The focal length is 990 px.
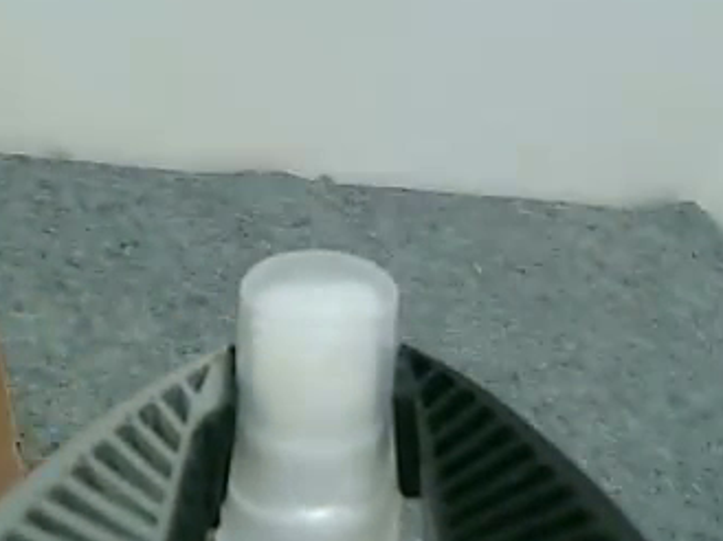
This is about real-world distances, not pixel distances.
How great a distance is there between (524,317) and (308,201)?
0.149m

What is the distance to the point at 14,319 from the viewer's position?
1.420 ft

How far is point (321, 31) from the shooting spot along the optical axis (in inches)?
21.93

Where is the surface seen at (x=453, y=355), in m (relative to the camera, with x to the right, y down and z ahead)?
(0.050, 0.046, 0.540)

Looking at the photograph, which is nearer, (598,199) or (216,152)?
(216,152)

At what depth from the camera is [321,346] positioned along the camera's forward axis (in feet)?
0.406

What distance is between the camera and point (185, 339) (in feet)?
1.531

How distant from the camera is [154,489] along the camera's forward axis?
0.103 meters

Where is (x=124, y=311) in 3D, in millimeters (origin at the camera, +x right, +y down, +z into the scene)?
(-111, 19, 466)

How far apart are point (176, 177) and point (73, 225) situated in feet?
0.283

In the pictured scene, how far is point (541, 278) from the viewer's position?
0.641 m

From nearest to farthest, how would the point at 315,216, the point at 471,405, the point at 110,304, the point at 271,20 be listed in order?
the point at 471,405 < the point at 110,304 < the point at 271,20 < the point at 315,216

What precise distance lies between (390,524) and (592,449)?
1.325 ft

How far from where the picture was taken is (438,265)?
23.88 inches

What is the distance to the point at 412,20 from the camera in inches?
22.71

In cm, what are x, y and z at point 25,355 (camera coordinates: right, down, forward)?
(-14.1, 3.5, 42.0)

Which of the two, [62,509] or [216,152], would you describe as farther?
[216,152]

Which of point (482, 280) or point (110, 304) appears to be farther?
point (482, 280)

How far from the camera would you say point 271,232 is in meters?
0.566

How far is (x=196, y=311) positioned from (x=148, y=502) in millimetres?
392

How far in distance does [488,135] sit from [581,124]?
0.256 feet

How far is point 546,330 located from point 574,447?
95 millimetres

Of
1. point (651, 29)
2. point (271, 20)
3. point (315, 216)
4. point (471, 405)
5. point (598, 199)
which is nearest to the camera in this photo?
point (471, 405)
